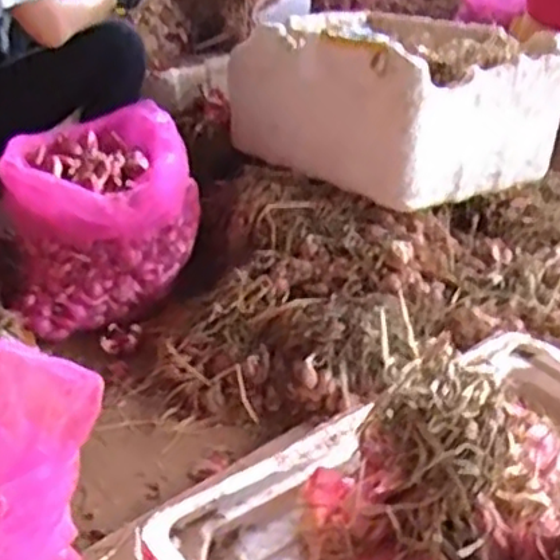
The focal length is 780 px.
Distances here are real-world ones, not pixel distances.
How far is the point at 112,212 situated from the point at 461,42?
2.569 feet

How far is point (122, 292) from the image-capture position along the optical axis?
1.36 metres

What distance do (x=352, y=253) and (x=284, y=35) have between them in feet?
1.51

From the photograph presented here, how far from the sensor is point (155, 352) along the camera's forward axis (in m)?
1.30

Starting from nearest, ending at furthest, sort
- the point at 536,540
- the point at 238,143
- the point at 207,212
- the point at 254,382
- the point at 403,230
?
1. the point at 536,540
2. the point at 254,382
3. the point at 403,230
4. the point at 207,212
5. the point at 238,143

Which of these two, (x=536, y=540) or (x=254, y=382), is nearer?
(x=536, y=540)

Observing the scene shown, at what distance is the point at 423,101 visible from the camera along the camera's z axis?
1.31m

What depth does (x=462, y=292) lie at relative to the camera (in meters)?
1.33

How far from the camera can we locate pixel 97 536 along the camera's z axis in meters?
1.05

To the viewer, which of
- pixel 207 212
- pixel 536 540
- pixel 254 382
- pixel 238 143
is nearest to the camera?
pixel 536 540

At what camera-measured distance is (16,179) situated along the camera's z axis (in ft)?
4.21

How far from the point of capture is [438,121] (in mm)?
1348

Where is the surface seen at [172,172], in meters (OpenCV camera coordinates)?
(-0.184, -0.184, 1.350)

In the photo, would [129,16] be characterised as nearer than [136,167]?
No

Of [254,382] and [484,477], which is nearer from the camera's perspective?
[484,477]

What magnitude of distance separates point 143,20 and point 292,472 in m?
1.41

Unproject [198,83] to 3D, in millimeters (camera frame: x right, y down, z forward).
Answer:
(-184, -441, 1779)

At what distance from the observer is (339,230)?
1.38 m

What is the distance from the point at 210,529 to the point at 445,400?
0.18m

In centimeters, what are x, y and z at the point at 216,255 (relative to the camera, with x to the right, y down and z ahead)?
(-11.6, -4.4, 144.2)

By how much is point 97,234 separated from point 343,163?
18.96 inches

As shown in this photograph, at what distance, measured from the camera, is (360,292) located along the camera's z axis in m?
1.31

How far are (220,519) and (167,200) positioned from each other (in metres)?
0.86
